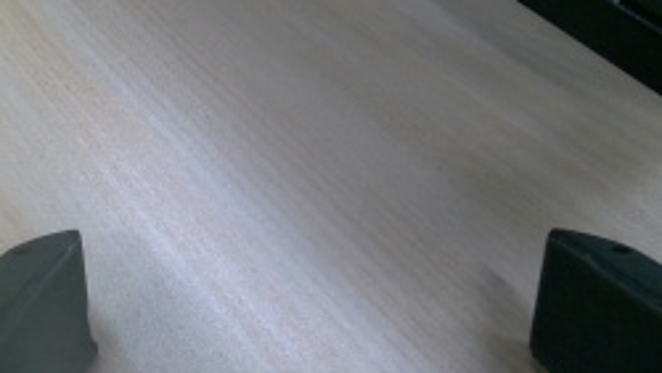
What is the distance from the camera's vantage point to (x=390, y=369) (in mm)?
100

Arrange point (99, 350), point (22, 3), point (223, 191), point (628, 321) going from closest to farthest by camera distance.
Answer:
point (628, 321) → point (99, 350) → point (223, 191) → point (22, 3)

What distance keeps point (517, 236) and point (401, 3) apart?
6.8cm

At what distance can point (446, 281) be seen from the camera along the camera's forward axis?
110 millimetres

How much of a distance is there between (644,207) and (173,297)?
0.095 meters

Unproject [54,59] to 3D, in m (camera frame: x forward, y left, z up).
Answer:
(0.133, 0.066, 0.030)

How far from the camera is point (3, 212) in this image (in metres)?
0.110

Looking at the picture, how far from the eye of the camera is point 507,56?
14.4 centimetres

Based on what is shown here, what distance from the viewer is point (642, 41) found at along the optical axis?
138 mm

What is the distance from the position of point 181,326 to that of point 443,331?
4.7 cm

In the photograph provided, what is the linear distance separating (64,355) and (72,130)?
0.205ft

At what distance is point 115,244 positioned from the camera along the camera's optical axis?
0.355ft

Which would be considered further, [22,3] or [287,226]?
[22,3]

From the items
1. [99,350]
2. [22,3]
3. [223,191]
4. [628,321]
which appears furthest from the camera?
[22,3]

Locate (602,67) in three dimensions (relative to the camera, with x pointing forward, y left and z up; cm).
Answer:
(14.4, -6.2, 2.7)

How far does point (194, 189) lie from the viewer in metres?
0.116

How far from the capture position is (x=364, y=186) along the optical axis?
121 millimetres

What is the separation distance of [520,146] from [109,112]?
0.090 metres

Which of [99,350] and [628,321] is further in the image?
[99,350]

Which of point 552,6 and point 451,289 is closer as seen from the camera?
point 451,289

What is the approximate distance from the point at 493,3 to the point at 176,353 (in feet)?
0.377

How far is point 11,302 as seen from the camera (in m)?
0.062

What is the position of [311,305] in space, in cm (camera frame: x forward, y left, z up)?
(10.5, 0.4, -2.2)
